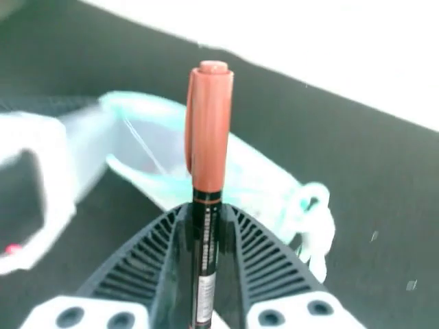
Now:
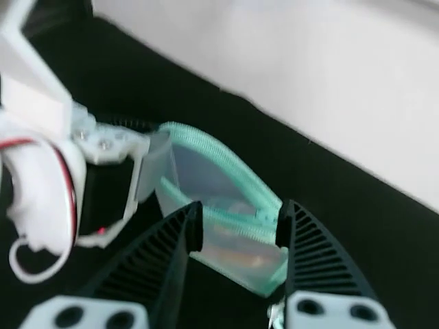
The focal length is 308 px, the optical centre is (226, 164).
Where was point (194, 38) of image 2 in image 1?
out of view
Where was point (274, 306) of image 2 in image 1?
hidden
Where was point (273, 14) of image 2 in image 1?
out of view
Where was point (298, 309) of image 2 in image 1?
on the gripper
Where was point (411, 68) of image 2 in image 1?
out of view
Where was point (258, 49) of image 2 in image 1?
out of view
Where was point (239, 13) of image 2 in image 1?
out of view
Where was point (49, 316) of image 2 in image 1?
on the gripper
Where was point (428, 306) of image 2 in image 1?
out of view
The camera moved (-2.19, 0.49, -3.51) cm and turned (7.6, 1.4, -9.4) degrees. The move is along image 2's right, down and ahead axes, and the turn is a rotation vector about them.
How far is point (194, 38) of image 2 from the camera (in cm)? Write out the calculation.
Match in image 1: out of view, so can't triangulate
Depth by eye ~ 50.1 cm
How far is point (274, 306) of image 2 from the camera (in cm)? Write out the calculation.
Match in image 1: hidden, so can't triangulate
Depth by eye ~ 34.9 cm
